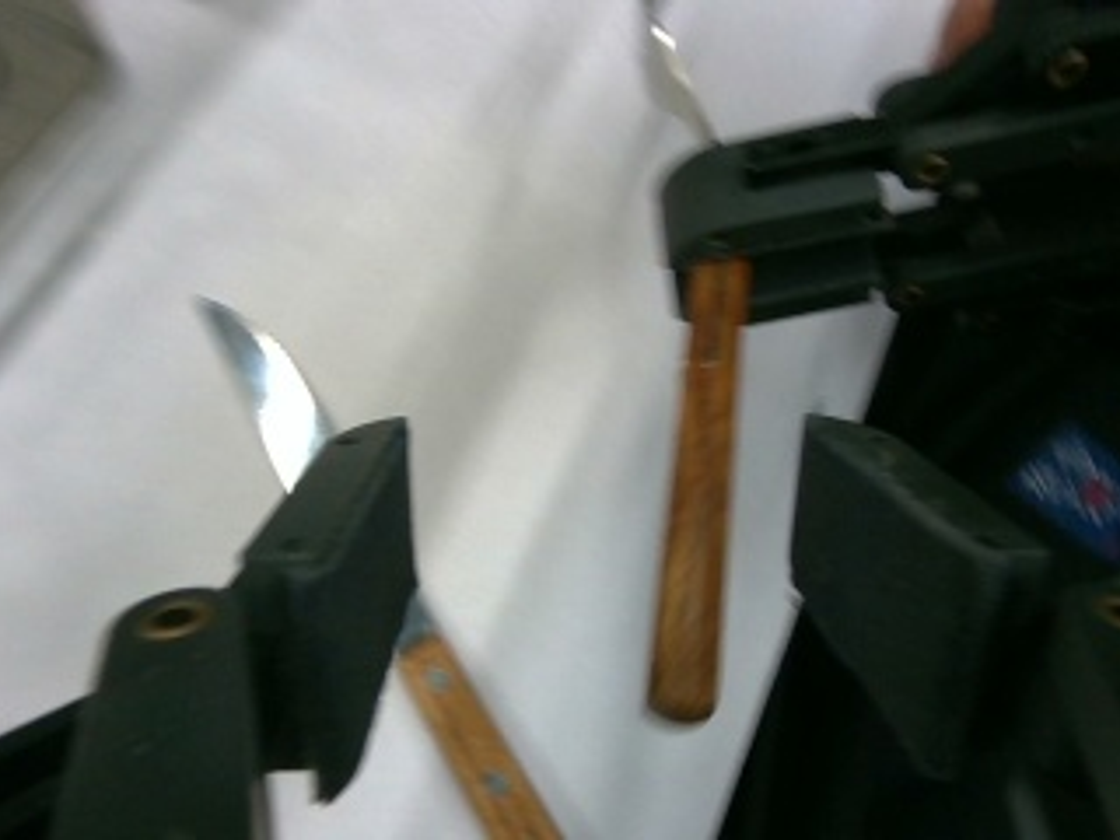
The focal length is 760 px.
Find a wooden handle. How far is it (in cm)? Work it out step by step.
Position in the image: (498, 785)
Edges: (450, 761), (499, 733)
Span in the image = √((499 − 450)² + (761 − 733)²) = 56 px
Actual span ≈ 1.3 cm
Distance = focal length × actual span / span in the image = 760 × 1.3 / 56 = 17.6 cm
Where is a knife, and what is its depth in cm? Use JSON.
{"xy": [295, 428], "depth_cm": 20.2}
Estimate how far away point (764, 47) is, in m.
0.265
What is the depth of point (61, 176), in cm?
20.9
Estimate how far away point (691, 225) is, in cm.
14.3
